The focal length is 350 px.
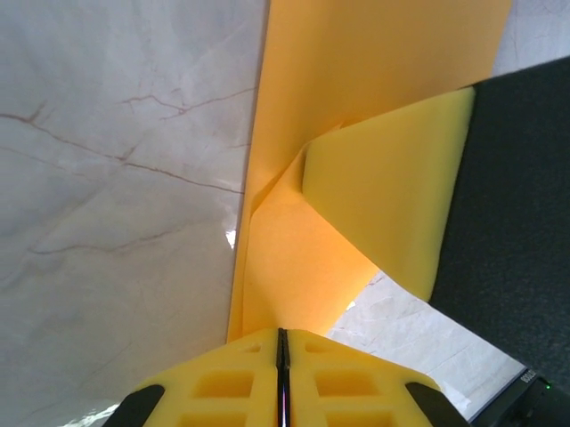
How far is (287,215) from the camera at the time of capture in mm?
89

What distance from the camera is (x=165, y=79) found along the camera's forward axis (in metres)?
0.062

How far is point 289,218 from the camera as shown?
8.9 cm

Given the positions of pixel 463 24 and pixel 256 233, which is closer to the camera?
pixel 256 233

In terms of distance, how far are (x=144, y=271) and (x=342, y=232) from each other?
42 millimetres

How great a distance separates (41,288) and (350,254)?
79 millimetres

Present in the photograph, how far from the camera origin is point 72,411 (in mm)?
73

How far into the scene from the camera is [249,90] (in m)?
0.073

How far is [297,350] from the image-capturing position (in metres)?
0.075

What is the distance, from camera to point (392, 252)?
0.197 feet

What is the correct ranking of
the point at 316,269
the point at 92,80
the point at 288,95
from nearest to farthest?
the point at 92,80, the point at 288,95, the point at 316,269

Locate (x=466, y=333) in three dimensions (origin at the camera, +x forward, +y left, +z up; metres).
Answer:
(0.200, -0.107, -0.068)

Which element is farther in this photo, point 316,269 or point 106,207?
point 316,269

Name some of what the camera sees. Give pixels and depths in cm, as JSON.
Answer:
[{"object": "desk", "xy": [107, 222], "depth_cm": 6.5}]

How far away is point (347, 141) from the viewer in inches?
2.80

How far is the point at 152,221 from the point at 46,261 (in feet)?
0.063

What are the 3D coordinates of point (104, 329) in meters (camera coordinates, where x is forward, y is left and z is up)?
(0.071, 0.036, -0.024)

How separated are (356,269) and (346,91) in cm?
5.5
